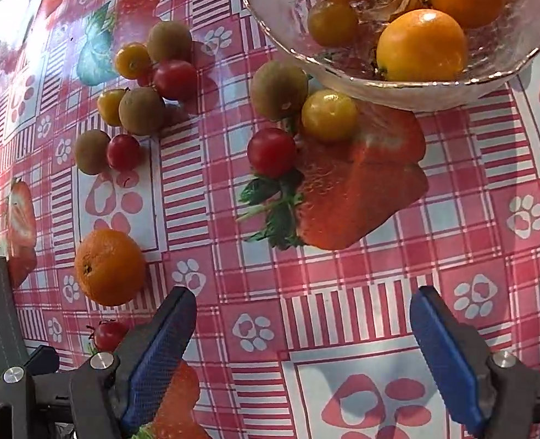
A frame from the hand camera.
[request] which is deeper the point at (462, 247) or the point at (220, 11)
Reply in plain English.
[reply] It's the point at (220, 11).
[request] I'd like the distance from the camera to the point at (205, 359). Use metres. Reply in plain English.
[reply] That's 0.156 metres.
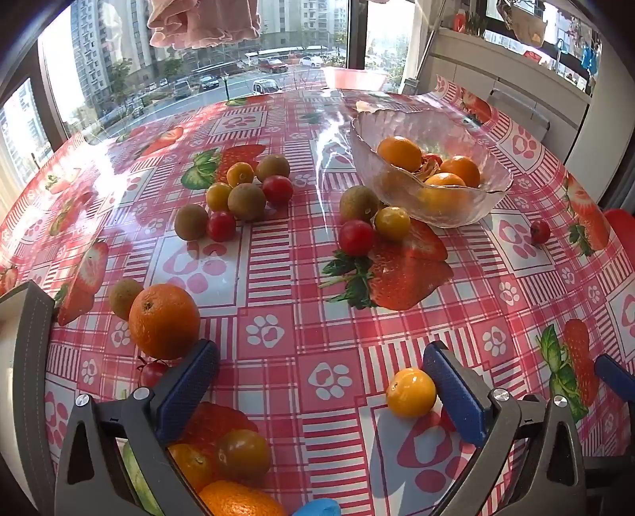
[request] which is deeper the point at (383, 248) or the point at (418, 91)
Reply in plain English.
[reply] It's the point at (418, 91).
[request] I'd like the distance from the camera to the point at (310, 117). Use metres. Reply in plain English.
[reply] That's 0.279 metres.
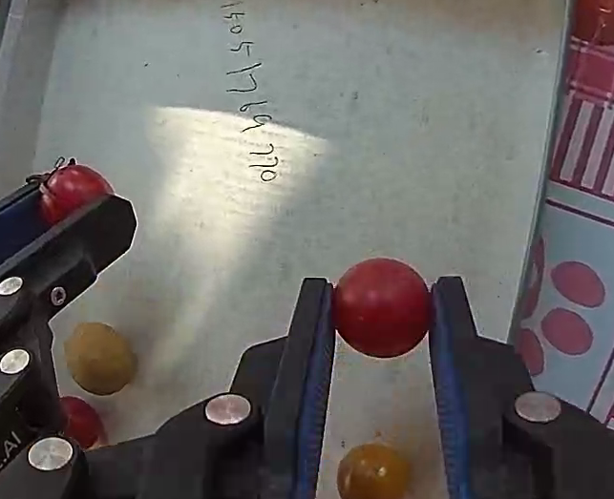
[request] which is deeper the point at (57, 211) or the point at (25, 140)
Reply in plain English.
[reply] It's the point at (25, 140).
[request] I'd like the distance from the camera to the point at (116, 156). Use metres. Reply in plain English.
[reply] That's 0.214 metres.
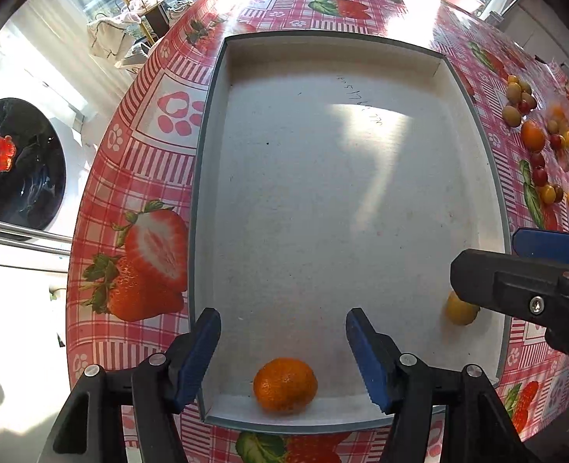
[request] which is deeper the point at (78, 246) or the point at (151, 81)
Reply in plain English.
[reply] It's the point at (151, 81).
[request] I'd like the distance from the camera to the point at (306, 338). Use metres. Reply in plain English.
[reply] That's 0.141 metres.
